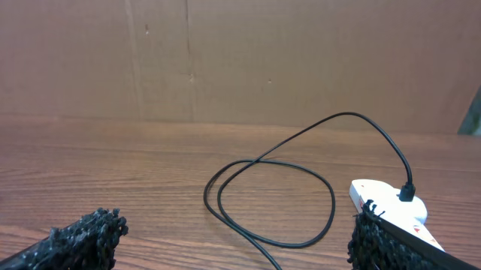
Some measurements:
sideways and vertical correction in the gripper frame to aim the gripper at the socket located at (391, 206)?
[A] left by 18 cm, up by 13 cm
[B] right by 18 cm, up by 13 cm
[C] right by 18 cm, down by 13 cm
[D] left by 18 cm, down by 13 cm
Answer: C
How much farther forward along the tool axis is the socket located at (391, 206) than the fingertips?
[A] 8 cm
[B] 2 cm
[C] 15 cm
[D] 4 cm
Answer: C
